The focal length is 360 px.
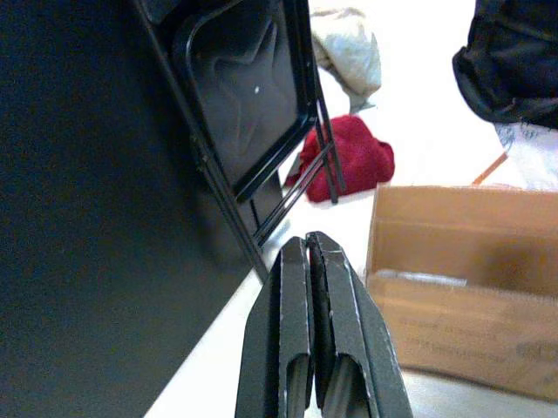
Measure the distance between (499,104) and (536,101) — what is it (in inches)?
2.50

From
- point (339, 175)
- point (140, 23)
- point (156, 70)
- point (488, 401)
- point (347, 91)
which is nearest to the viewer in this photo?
point (140, 23)

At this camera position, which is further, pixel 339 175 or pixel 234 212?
pixel 339 175

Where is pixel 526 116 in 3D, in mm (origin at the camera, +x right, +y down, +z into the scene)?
(457, -169, 658)

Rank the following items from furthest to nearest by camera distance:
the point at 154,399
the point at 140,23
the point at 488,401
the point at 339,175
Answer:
the point at 339,175 → the point at 154,399 → the point at 488,401 → the point at 140,23

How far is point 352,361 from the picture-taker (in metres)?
0.065

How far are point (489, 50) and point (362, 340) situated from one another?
0.859 metres

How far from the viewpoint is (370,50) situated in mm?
1285

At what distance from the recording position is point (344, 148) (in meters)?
1.077

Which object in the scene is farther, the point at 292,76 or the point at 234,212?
the point at 292,76

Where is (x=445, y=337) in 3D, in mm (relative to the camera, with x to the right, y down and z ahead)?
(270, 216, 582)

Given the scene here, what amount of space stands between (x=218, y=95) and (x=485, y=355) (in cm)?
63.5

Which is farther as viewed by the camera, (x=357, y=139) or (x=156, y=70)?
(x=357, y=139)

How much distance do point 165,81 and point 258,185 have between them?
28.8cm

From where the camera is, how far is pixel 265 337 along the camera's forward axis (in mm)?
70

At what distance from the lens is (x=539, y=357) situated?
1.802 feet

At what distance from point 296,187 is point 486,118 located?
1.429ft

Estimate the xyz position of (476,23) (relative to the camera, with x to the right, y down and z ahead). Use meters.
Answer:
(0.421, -0.396, 0.762)

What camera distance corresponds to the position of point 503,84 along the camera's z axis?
2.356ft

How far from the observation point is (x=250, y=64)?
26.26 inches

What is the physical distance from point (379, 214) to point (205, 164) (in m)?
0.335

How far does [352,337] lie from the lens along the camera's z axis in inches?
2.68

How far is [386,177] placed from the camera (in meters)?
1.131
